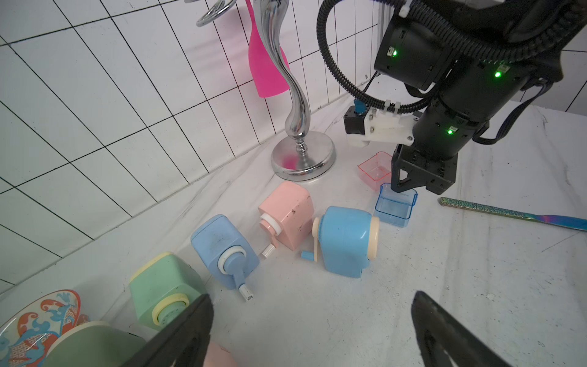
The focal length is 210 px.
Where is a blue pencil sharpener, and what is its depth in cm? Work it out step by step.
Pixel: (344, 241)
Edges: (312, 228), (376, 252)
Size in the image = √((376 - 312)² + (252 - 228)²) = 68 px
True size ≈ 7.7 cm
Depth = focal length × true size / size in the image = 210 × 7.7 / 68 = 23.8 cm
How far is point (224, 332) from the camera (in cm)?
25.5
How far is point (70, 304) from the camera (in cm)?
27.4
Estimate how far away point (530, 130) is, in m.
0.403
